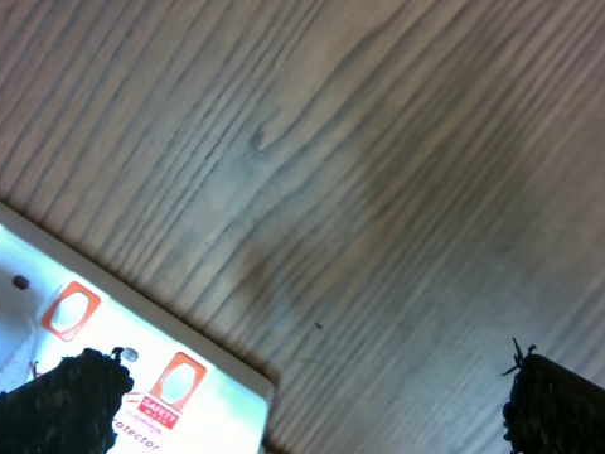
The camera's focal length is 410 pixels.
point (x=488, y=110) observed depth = 17.4 centimetres.
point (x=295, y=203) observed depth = 18.5 centimetres.
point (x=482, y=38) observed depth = 17.1 centimetres.
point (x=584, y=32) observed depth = 16.7 centimetres.
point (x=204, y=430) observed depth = 17.5 centimetres.
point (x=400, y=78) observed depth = 17.6 centimetres.
